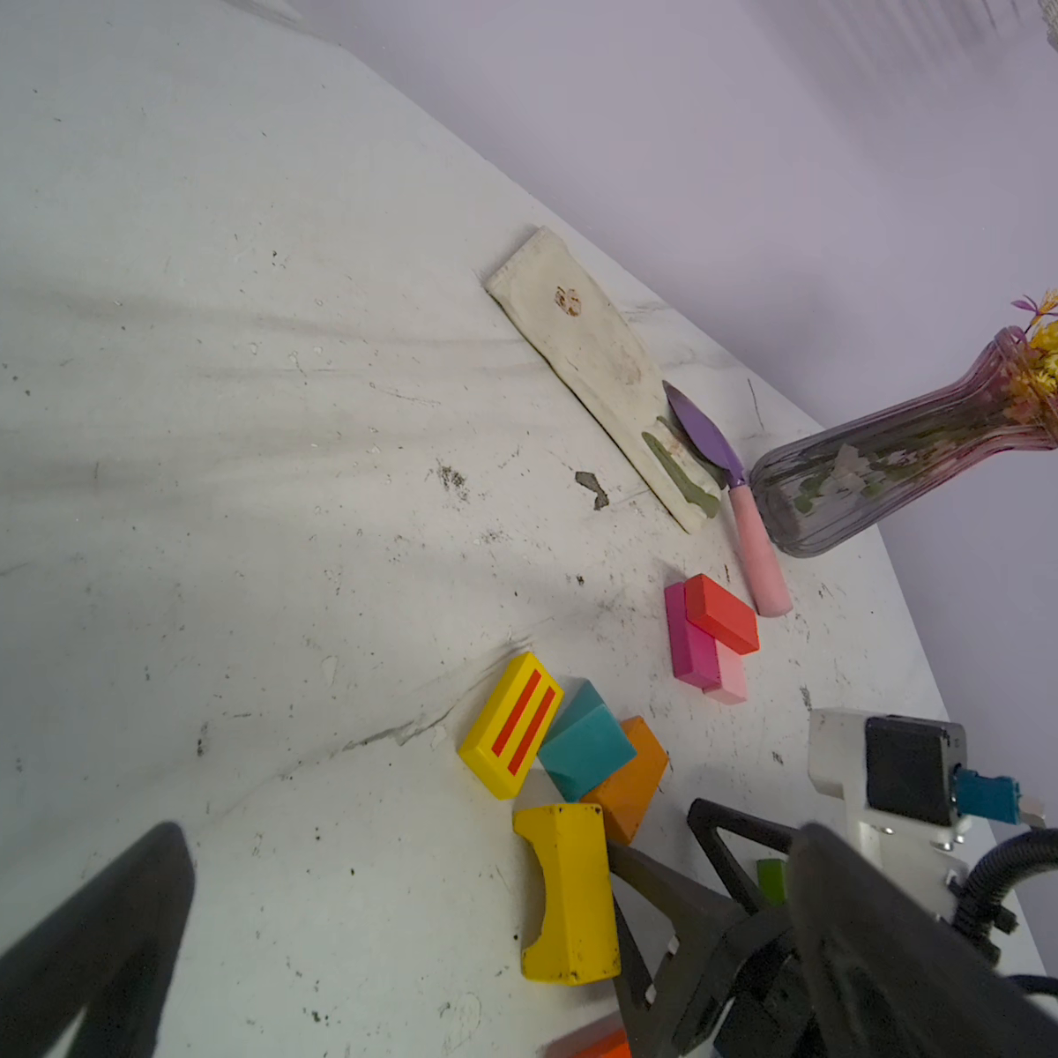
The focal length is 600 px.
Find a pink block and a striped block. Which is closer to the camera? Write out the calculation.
Pink block: at (696, 659), depth: about 37.9 cm
Striped block: at (507, 733), depth: about 26.4 cm
Depths: 26.4 < 37.9
Answer: striped block
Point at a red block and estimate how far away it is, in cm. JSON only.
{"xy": [718, 611], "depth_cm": 39.3}
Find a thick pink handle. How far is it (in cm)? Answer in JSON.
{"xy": [760, 556], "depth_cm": 48.1}
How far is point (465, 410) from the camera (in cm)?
35.6
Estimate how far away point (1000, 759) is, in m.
0.702
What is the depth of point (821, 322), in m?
0.686
